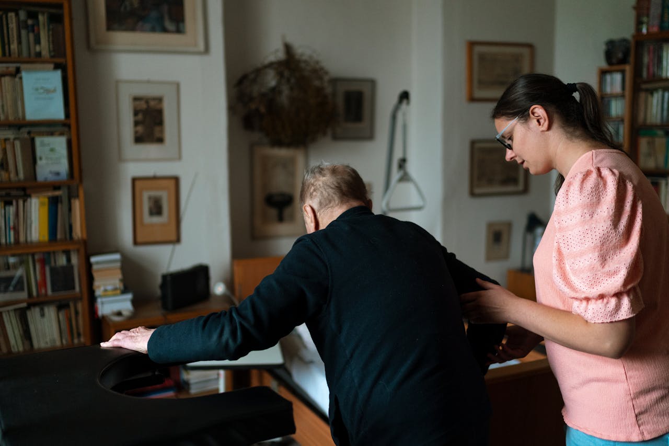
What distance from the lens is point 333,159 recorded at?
15.5ft

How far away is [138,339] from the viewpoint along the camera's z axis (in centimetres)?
141

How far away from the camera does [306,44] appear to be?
4.52m

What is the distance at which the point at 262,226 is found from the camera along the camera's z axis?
4547mm

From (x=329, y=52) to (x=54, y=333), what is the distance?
8.67 ft

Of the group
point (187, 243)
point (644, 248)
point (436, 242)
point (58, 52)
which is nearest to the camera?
point (644, 248)

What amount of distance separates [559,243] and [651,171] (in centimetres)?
362

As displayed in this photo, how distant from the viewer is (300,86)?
4320 mm

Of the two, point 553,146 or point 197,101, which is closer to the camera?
point 553,146

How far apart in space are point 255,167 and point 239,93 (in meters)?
0.53

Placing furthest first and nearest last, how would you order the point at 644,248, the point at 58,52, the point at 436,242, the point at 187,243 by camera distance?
the point at 187,243, the point at 58,52, the point at 436,242, the point at 644,248

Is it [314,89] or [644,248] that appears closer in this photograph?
[644,248]

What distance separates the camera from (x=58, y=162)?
11.6ft

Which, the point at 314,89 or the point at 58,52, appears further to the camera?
the point at 314,89

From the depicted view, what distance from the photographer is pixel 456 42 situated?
463cm

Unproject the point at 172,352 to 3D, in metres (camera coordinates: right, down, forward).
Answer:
(-0.34, 0.27, 1.31)

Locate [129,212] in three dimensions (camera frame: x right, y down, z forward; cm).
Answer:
(-130, -7, 397)

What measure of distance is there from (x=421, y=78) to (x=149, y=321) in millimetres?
2707

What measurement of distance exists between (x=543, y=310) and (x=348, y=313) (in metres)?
0.41

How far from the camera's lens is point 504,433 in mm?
2008

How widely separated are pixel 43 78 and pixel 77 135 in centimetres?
35

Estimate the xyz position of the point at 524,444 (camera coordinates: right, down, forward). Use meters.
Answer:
(0.62, 0.72, 2.05)

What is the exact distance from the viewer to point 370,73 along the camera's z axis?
4.76m
